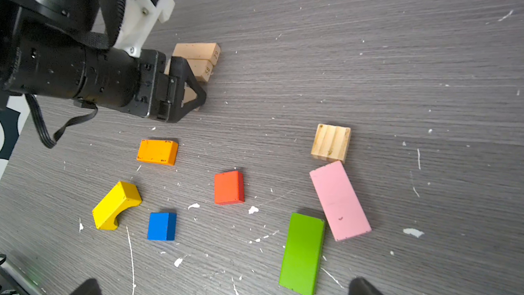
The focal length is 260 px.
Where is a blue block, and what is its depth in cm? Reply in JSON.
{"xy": [161, 229], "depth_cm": 29.6}
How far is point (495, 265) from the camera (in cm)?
17.4
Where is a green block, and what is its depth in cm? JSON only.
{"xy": [300, 264], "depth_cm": 21.8}
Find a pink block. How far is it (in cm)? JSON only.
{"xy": [346, 218], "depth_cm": 21.2}
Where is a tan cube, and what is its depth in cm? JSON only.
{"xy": [333, 136], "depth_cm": 23.7}
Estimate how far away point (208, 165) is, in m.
0.310
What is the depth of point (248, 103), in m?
0.309
